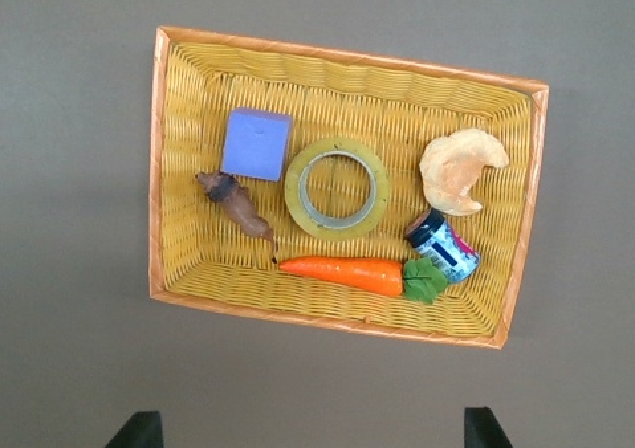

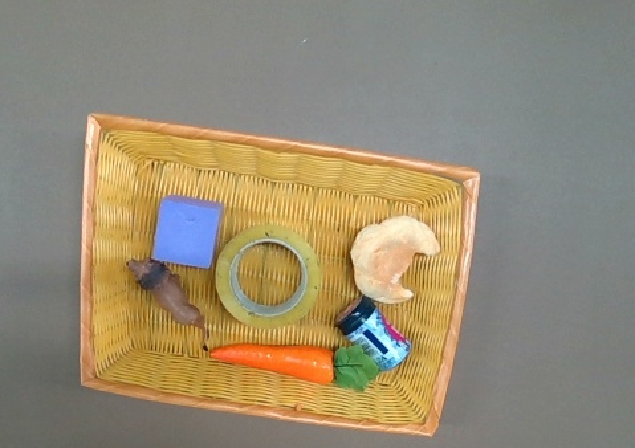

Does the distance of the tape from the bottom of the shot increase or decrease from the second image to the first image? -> Increase
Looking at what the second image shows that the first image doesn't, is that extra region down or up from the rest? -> Up
